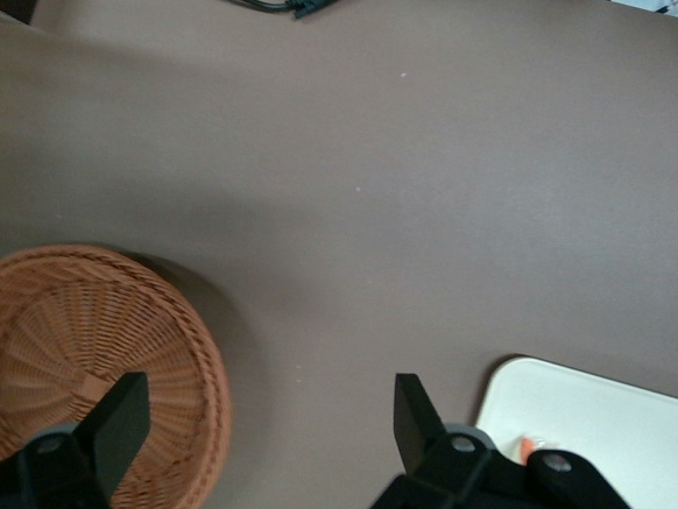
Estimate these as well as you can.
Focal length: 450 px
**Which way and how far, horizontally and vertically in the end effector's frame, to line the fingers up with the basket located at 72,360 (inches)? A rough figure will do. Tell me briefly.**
It's 9 inches left and 5 inches down.

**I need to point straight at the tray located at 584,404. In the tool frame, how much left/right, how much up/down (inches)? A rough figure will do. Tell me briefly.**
The gripper should go 11 inches right and 6 inches down.

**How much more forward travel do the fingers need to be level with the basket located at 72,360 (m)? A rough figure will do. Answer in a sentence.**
For the fingertips to be even with the basket located at 72,360, the arm must advance 0.27 meters.

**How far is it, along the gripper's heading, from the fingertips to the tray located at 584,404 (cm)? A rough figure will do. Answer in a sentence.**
The approach-axis offset between the TCP and the tray located at 584,404 is 24 centimeters.

